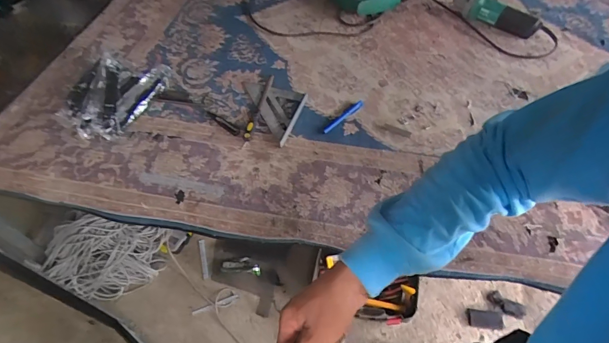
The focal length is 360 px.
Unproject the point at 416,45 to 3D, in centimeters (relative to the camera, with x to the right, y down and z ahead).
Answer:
(32.3, -36.5, 104.1)

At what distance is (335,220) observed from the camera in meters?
0.697

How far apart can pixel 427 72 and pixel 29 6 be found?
1.330 m

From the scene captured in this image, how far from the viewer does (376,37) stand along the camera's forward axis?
1084 millimetres

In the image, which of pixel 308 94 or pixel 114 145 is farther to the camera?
pixel 308 94

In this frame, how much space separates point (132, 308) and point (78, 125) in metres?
0.851

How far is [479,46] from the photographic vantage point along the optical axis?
1.043 metres

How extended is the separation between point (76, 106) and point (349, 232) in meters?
0.697

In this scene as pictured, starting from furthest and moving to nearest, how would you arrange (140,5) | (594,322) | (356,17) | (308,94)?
(140,5), (356,17), (308,94), (594,322)

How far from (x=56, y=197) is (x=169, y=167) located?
243mm

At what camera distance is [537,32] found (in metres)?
1.037

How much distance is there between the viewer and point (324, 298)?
1.278 ft

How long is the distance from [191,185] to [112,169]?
0.607 feet

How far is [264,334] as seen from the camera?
1.287 metres

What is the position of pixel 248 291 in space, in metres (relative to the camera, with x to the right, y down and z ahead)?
(-0.210, 0.449, 1.355)

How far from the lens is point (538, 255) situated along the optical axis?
654 millimetres

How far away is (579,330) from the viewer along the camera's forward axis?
27.4 centimetres

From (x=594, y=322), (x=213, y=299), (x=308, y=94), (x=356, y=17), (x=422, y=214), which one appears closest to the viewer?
(x=594, y=322)

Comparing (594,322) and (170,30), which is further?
(170,30)

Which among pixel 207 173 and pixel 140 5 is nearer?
pixel 207 173

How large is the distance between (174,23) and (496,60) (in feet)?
3.193

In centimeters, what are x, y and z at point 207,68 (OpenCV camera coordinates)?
(-27.2, -28.7, 99.9)

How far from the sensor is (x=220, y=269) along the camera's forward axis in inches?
57.53
